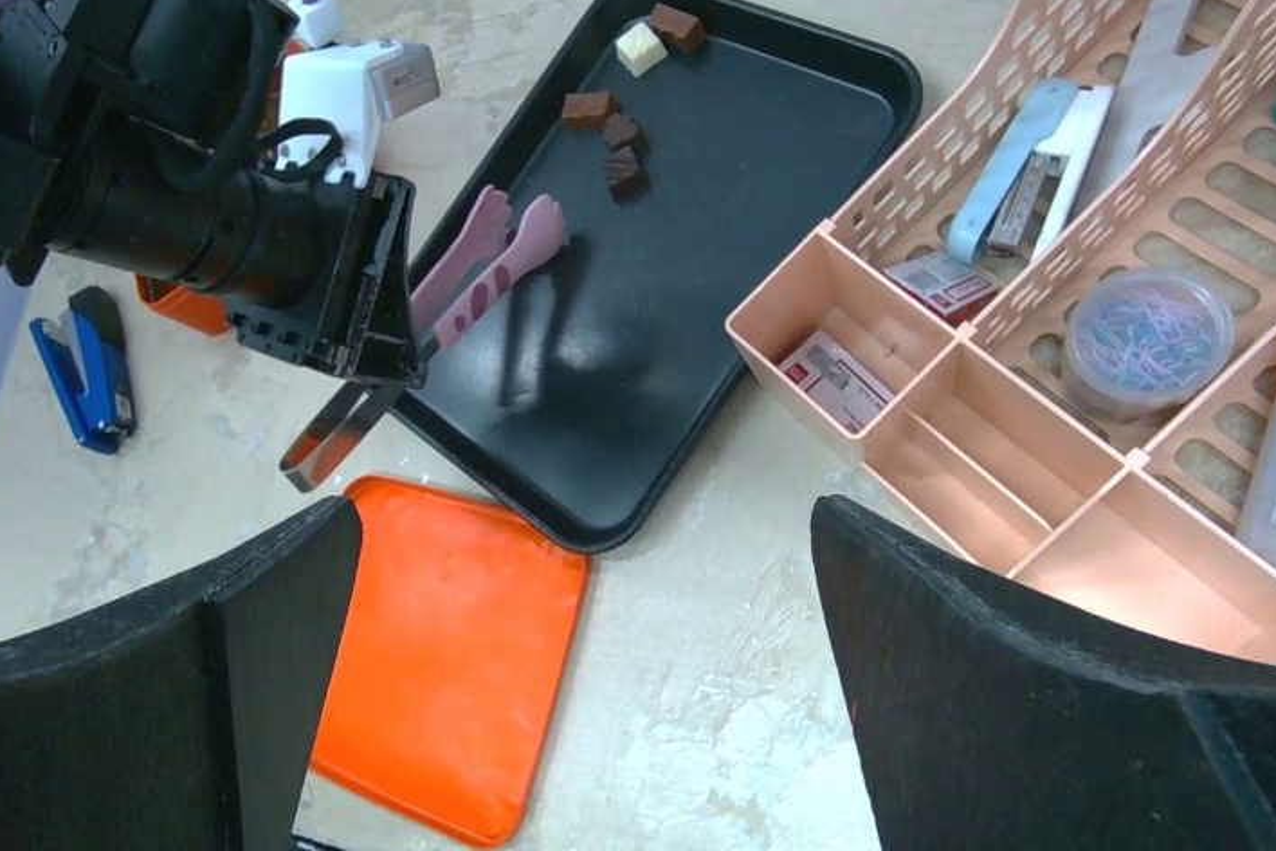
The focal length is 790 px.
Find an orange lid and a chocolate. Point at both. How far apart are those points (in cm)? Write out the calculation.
Orange lid: at (467, 588), depth: about 48.2 cm
Chocolate: at (590, 107), depth: about 52.4 cm
Gap across the image: about 32.3 cm
Depth gap = 52.4 - 48.2 = 4.2 cm
Straight-line distance = sqrt(gap across the image^2 + depth gap^2) = sqrt(32.3^2 + 4.2^2) = 32.6 cm
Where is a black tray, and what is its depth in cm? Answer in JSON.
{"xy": [568, 404], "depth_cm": 49.0}
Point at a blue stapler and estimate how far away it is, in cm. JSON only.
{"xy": [80, 341], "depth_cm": 64.1}
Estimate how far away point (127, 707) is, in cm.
7.5
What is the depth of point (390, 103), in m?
0.36
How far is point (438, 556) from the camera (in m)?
0.49
